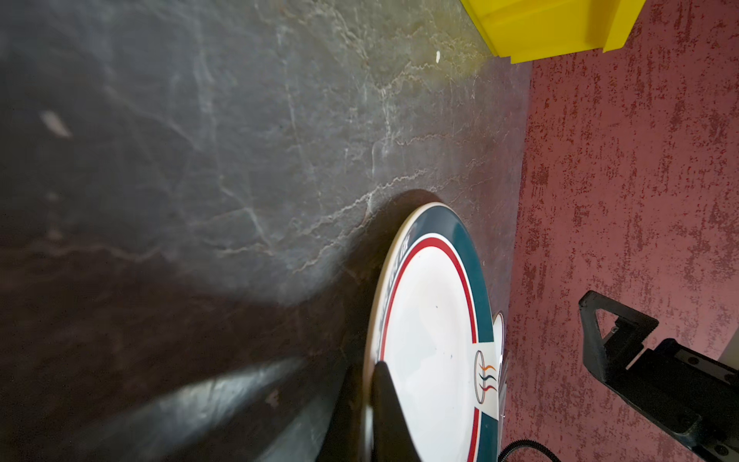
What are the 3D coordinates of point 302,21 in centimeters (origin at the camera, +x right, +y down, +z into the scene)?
(-2.0, -5.9, 7.8)

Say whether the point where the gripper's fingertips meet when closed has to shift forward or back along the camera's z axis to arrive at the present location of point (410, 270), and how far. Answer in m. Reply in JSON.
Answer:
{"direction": "forward", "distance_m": 0.042}

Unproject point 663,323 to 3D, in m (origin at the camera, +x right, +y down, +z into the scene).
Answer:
(0.544, 0.162, 0.475)

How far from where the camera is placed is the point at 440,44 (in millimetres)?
159

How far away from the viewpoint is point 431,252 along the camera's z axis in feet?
0.518

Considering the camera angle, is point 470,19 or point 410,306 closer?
point 410,306

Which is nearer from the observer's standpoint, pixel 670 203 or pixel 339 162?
pixel 339 162

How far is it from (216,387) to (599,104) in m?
0.706

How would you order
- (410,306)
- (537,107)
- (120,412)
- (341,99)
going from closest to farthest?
(120,412) < (341,99) < (410,306) < (537,107)

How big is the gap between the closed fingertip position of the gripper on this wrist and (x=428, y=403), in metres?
0.082

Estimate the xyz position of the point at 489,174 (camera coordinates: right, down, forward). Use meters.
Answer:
(0.143, -0.059, 0.302)

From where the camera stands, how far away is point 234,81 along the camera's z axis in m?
0.064

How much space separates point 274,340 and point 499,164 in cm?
35.1

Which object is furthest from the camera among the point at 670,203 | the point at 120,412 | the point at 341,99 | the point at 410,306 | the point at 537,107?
the point at 537,107

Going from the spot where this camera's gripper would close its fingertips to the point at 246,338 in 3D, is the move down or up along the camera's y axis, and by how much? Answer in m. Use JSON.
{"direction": "up", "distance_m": 0.022}

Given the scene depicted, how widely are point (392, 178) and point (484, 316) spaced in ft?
0.521

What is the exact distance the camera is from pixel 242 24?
0.064 metres

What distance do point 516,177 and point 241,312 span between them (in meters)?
0.517

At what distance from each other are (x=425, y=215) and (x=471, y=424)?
163 millimetres

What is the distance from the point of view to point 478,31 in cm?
21.5

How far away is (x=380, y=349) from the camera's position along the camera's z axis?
0.308ft

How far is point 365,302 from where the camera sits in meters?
0.119

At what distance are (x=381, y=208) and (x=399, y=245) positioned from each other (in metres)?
0.021

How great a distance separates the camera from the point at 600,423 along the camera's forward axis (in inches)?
21.35

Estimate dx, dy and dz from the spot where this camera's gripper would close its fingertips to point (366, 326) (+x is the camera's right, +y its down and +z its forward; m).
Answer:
(0.000, -0.008, 0.026)

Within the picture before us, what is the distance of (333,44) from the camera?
0.293 feet

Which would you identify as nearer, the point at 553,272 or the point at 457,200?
the point at 457,200
